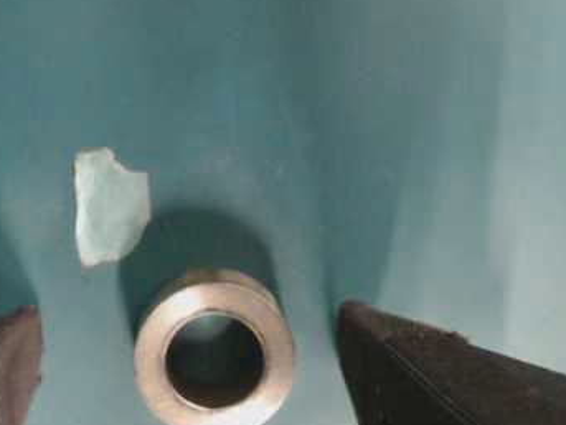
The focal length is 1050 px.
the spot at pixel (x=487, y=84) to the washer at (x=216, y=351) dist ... 0.067 m
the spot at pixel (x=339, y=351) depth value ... 0.187 m
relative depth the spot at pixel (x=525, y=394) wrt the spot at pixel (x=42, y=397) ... -0.073 m
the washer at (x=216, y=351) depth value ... 0.188 m
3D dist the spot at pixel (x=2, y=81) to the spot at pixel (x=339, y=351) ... 0.075 m
